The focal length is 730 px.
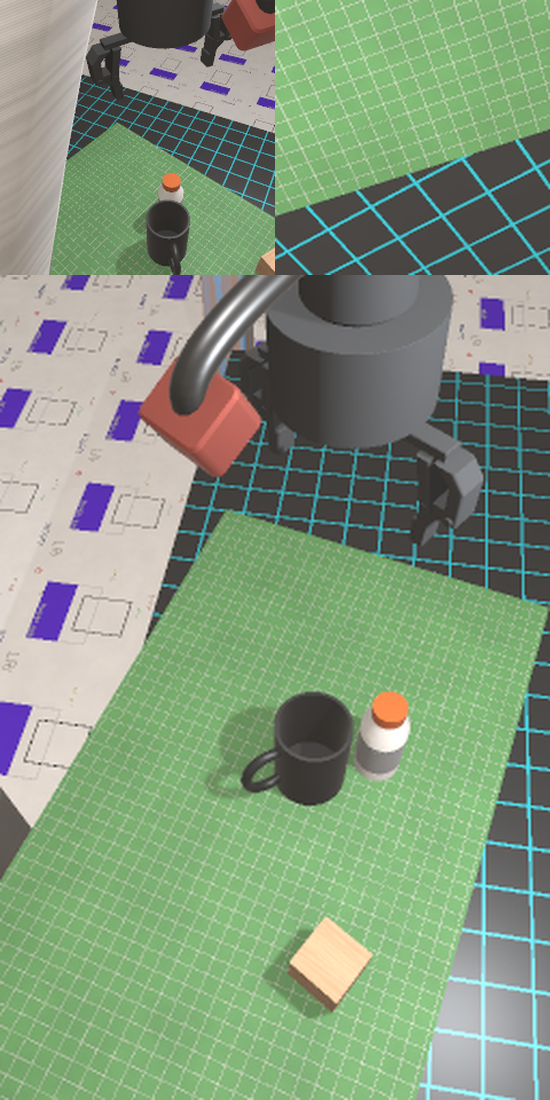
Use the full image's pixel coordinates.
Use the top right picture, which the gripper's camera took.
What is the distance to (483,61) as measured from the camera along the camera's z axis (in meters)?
0.527

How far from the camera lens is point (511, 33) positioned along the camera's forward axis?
51.7 cm

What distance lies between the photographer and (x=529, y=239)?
633 mm

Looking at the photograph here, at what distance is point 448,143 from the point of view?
1.852 ft
